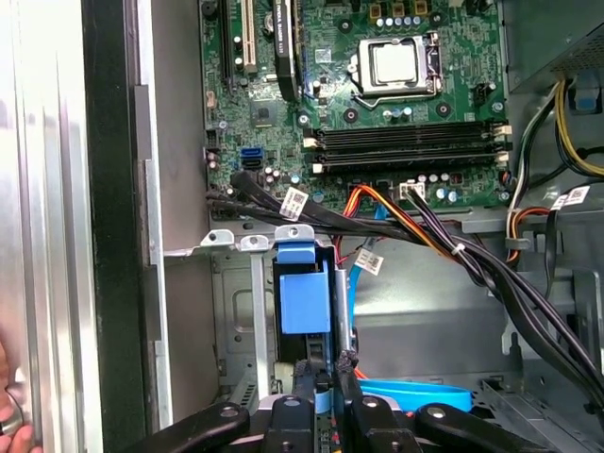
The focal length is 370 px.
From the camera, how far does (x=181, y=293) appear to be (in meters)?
0.24

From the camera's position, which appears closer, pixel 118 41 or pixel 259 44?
pixel 118 41

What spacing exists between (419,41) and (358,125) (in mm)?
85

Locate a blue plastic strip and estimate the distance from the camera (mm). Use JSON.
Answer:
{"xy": [304, 298], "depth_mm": 163}

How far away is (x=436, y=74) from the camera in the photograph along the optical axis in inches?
11.87

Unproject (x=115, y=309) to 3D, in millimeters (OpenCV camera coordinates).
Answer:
(-75, 32, 150)

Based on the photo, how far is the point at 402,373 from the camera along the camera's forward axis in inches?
12.47

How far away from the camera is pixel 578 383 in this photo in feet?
0.62

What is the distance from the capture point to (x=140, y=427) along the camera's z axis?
0.15 m

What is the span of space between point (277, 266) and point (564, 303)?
0.868 feet

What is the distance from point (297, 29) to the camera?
0.24 meters

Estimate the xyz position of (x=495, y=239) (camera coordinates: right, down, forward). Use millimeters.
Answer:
(160, 7, 307)

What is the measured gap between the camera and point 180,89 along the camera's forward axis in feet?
0.84

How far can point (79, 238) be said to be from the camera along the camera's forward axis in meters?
0.33

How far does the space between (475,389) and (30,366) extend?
386 mm

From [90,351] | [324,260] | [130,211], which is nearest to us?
[130,211]

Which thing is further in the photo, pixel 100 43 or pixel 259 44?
pixel 259 44

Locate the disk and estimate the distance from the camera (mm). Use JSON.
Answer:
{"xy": [304, 351], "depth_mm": 166}

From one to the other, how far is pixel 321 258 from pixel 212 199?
139mm
